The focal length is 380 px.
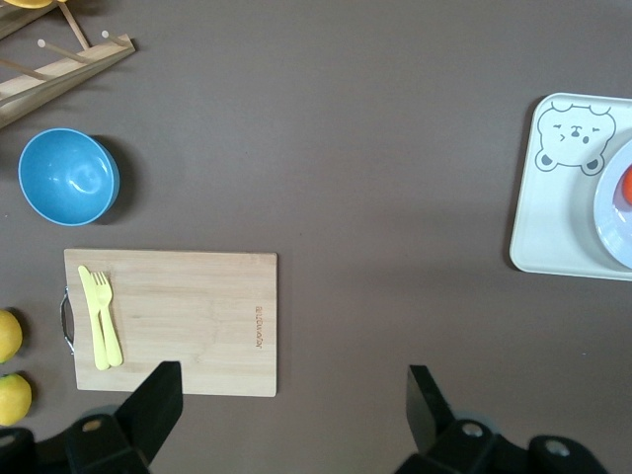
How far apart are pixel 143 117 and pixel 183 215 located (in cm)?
15.6

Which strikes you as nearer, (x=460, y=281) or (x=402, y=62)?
(x=402, y=62)

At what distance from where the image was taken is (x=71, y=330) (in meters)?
0.620

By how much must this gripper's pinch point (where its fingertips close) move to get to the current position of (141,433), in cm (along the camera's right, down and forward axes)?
(-4.6, -0.2, -4.4)

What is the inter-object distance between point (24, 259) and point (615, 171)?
3.032 ft

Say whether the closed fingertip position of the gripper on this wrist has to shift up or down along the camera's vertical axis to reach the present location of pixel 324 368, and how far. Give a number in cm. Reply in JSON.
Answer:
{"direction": "down", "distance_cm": 14.8}

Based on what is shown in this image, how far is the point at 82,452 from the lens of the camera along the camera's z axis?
97 millimetres

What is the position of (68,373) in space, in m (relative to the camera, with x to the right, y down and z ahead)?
(-0.420, 0.222, 0.636)

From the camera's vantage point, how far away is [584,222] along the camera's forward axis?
1.909ft

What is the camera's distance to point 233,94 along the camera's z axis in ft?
1.831

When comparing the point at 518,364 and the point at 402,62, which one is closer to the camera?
the point at 402,62

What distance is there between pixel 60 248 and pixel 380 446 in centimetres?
61.9

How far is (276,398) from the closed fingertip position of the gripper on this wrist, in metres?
0.518

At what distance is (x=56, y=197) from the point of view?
55.9 cm

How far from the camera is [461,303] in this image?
609 millimetres

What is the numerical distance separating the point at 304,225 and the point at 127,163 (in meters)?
0.284

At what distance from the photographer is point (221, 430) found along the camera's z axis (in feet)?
2.128

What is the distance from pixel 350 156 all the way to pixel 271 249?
0.610 ft

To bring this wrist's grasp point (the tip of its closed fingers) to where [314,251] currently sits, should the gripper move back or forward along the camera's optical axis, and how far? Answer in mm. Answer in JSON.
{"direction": "forward", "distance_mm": 432}

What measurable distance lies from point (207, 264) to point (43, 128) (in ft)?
1.044

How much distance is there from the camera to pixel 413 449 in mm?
652

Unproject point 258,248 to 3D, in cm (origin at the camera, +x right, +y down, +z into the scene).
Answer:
(-9.5, 1.1, 59.6)

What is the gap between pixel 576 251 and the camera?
1.932ft

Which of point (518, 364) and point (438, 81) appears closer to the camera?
point (438, 81)

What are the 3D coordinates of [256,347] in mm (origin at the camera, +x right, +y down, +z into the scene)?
(-100, 169, 611)
